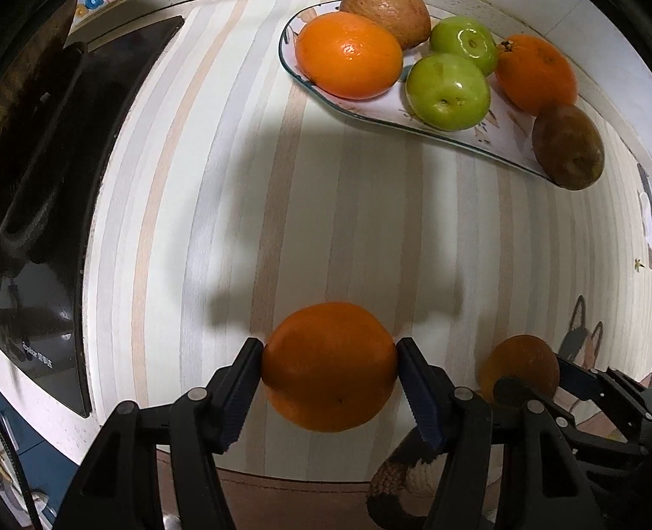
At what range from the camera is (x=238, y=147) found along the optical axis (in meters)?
0.145

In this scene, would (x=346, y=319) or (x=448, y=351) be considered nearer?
(x=346, y=319)

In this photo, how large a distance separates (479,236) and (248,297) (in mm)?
150

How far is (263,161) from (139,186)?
0.090m

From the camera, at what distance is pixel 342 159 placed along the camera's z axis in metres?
0.149

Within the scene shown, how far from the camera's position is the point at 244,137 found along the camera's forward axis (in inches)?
5.75

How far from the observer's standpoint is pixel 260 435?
132 mm

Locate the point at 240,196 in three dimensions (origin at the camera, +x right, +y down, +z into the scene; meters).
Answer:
(-0.050, -0.040, 0.143)

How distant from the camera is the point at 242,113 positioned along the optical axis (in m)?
0.147

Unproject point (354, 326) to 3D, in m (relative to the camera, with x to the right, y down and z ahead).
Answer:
(0.011, 0.024, 0.099)

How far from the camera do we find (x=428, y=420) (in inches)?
2.61

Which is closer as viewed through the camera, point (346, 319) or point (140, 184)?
point (346, 319)

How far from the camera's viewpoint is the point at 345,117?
15.1 centimetres

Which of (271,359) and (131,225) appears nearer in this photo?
(271,359)

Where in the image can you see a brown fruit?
(568, 147)

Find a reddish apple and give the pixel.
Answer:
(386,13)

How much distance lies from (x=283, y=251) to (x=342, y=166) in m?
0.061

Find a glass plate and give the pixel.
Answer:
(369, 112)

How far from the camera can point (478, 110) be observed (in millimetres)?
111

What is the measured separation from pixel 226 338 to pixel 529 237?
0.222 metres
